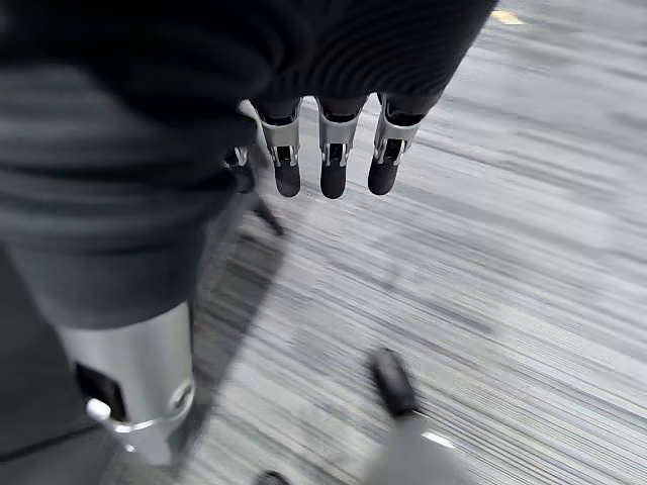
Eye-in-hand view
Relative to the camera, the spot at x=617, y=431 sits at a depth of 20.0 inches.
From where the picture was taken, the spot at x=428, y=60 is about 3.1 inches away.
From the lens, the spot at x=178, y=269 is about 2.6 inches away.
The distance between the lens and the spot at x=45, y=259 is 2.1 inches.
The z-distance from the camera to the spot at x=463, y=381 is 21.9 inches.
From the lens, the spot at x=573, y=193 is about 24.4 inches away.
